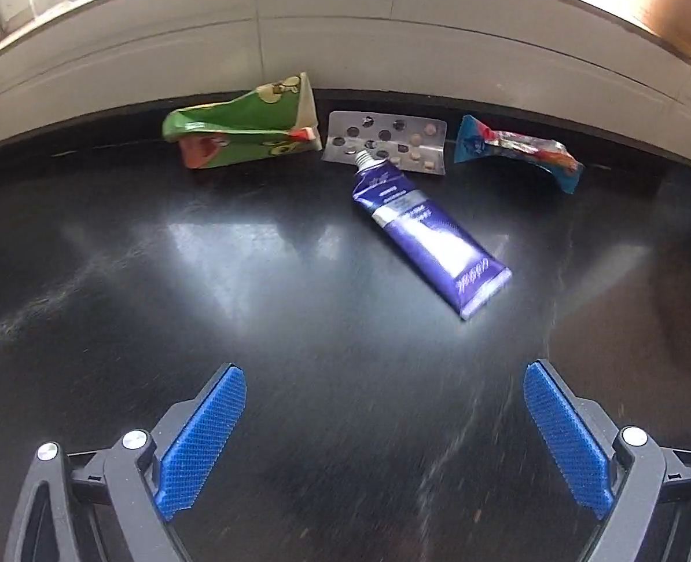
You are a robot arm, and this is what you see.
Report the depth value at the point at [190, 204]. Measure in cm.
27.8 cm
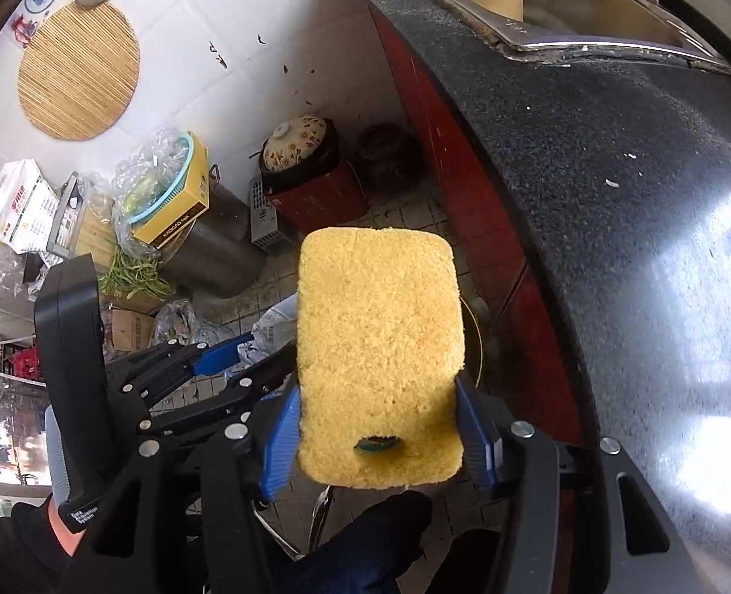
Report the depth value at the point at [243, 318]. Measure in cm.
111.3 cm
